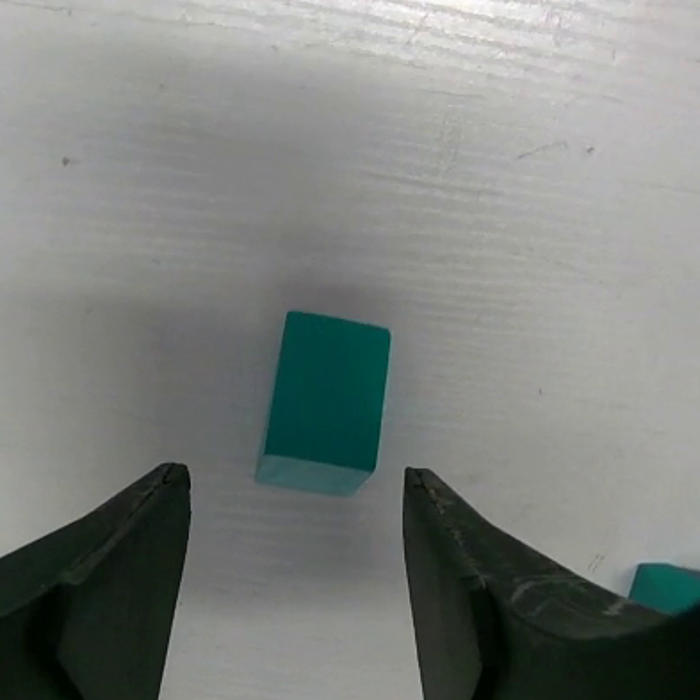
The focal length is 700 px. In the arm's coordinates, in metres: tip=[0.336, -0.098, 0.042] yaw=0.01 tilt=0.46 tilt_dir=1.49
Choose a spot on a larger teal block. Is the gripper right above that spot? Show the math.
Larger teal block: pixel (325, 419)
Going straight down, the gripper lands at: (292, 467)
Gap right in the image ≈ 0.007 m
Gap up in the image ≈ 0.009 m
Image right, in the arm's axes = (cos(yaw), sin(yaw)) = (cos(0.01), sin(0.01)) = (1.000, 0.010)
Image up, in the arm's axes = (-sin(yaw), cos(yaw)) = (-0.010, 1.000)
Move = gap right × image right + gap up × image up = 0.007 × (1.000, 0.010) + 0.009 × (-0.010, 1.000) = (0.007, 0.009) m
Target = tip + move = (0.336, -0.098) + (0.007, 0.009) = (0.343, -0.089) m
Length of the move = √(0.007² + 0.009²) = 0.011 m
Lined up (within 0.02 m)? 0.011 < 0.02, so yes
